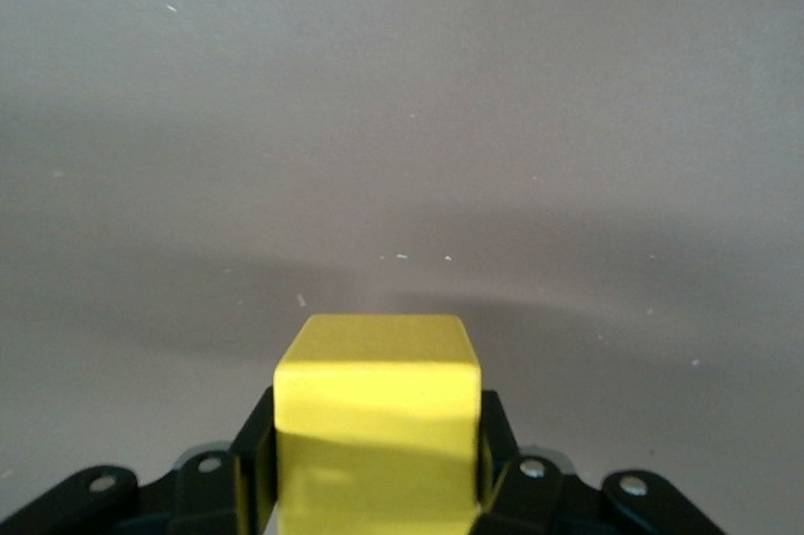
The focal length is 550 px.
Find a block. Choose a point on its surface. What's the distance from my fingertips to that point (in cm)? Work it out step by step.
Where the fingertips would meet: at (386, 419), depth ≈ 16.4 cm
Block: at (377, 391), depth ≈ 13.2 cm
Forward = object depth - fingertip depth = 13.2 - 16.4 = -3.2 cm
Right of the fingertips ≈ 0.0 cm
Down from the fingertips ≈ -1.9 cm
Distance = √(forward² + right² + down²) = √((-3.2)² + 0.0² + (-1.9)²) = 3.7 cm
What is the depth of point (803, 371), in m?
0.259
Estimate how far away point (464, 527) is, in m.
0.134
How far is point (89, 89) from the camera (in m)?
0.246
